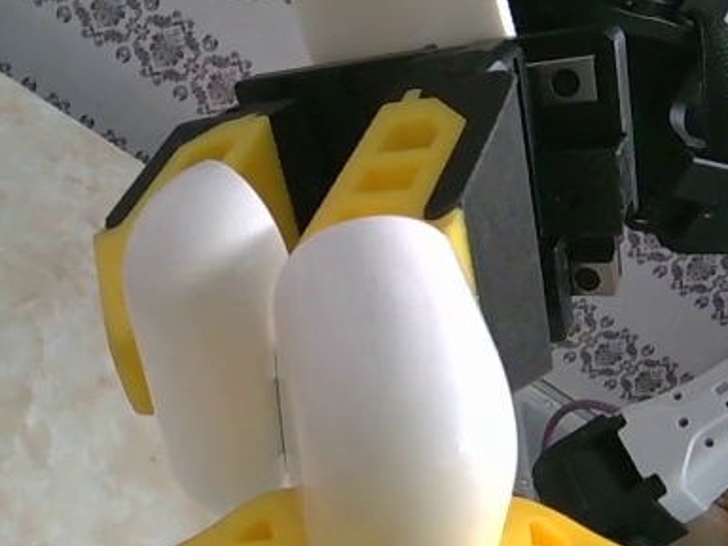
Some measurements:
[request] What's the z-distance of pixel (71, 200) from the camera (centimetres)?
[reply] About 55.5 cm.
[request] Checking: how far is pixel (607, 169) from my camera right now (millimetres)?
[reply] About 152 mm.
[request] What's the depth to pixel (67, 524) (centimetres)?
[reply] About 37.0 cm.
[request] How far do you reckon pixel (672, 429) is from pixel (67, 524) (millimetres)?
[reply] About 331 mm.
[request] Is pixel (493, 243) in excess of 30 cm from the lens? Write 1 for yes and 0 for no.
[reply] 0
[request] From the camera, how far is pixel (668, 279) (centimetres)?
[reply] About 72.8 cm.
